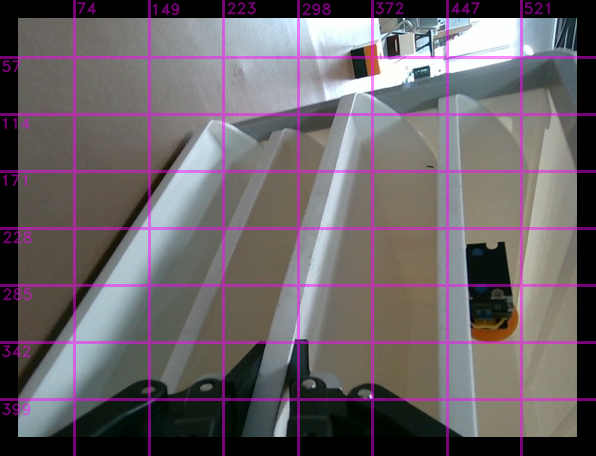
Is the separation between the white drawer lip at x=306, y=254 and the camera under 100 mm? No
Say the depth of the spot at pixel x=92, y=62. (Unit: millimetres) It's roughly 226 mm from the lens.
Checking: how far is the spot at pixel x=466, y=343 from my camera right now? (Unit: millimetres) Approximately 131 mm.
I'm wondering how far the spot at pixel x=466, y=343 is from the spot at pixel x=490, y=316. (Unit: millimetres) roughly 78 mm
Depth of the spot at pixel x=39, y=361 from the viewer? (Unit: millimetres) Depth: 190 mm.
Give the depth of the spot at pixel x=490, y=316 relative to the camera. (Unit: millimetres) Roughly 194 mm.
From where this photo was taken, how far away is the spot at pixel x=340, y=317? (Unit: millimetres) Roughly 201 mm from the viewpoint.
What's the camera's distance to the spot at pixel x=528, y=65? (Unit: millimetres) Around 216 mm.
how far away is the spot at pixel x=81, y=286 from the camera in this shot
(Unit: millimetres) About 212 mm.
